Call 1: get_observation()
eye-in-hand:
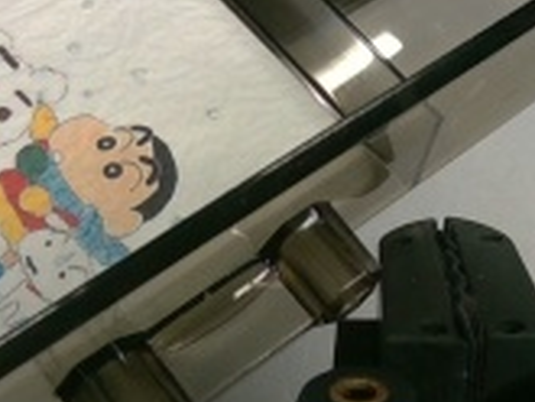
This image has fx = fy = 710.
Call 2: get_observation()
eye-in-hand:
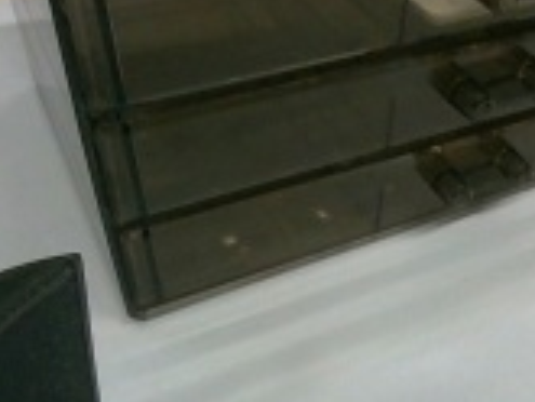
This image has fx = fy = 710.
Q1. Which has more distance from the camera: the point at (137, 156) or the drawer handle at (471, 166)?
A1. drawer handle at (471, 166)

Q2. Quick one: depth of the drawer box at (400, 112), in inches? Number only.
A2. 7.9

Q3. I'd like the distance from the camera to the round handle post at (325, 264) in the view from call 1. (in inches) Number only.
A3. 3.0

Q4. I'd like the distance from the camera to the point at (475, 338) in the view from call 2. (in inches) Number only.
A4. 7.9

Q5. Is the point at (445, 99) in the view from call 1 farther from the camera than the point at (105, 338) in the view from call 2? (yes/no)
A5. No.

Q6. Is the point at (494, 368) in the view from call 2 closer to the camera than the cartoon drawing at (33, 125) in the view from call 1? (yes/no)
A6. No.

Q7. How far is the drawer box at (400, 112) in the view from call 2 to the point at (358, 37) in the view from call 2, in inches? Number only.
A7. 1.2

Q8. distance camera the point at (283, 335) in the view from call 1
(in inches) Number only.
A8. 3.0

